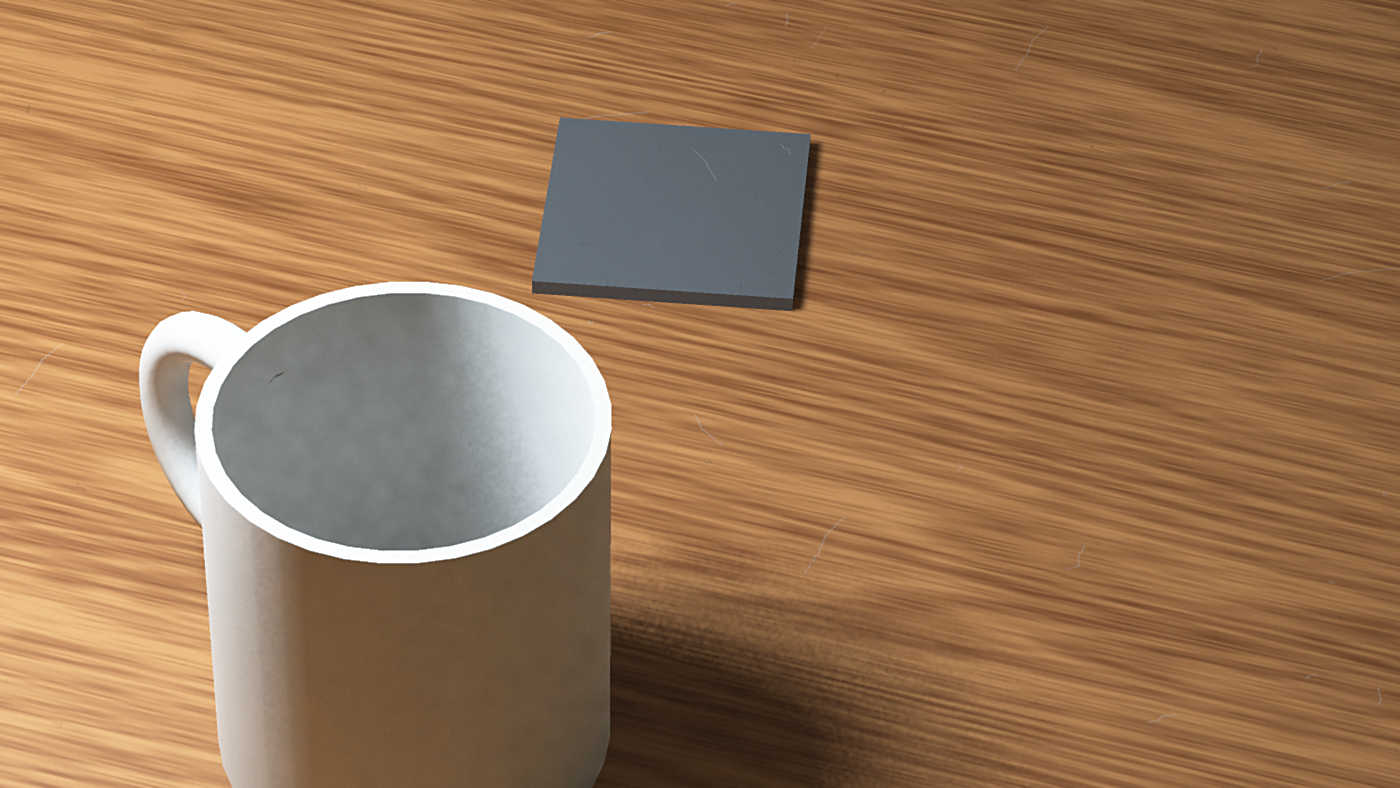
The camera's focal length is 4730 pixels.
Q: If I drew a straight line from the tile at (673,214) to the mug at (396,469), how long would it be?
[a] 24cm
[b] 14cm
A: b
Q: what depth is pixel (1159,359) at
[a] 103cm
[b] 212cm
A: a
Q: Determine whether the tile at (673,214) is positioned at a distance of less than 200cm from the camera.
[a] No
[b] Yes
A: b
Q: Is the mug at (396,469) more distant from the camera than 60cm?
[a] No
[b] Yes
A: b
